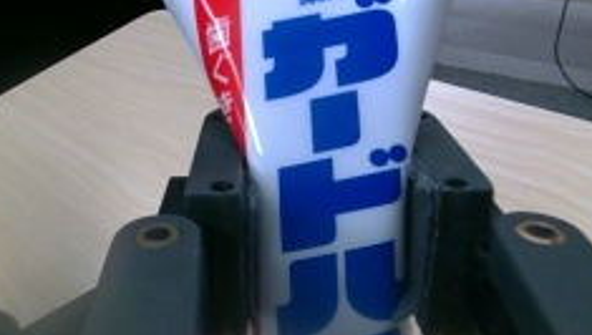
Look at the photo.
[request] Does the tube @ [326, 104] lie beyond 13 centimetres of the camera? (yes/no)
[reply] No.
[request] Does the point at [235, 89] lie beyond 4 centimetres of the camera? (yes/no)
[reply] Yes.
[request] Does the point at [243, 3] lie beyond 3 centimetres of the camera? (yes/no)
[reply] Yes.
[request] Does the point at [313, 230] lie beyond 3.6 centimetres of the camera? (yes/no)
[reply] Yes.
